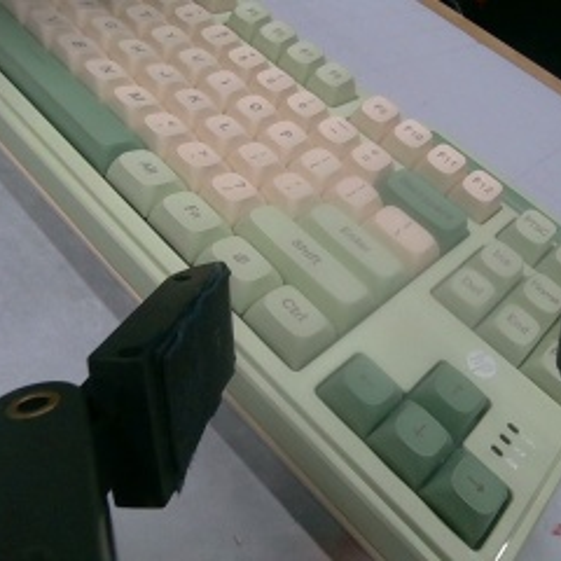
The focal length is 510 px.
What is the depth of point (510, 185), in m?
0.226
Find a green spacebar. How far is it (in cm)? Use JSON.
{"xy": [82, 120], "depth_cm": 17.2}
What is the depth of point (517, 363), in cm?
16.5
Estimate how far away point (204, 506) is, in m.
0.132
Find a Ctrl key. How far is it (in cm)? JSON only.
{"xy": [284, 316], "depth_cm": 14.5}
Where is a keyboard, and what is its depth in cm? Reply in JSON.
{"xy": [206, 146], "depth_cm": 18.1}
